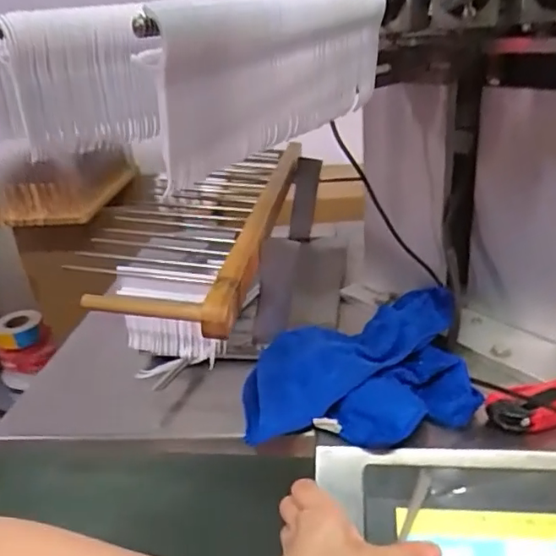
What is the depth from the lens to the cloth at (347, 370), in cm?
49.3
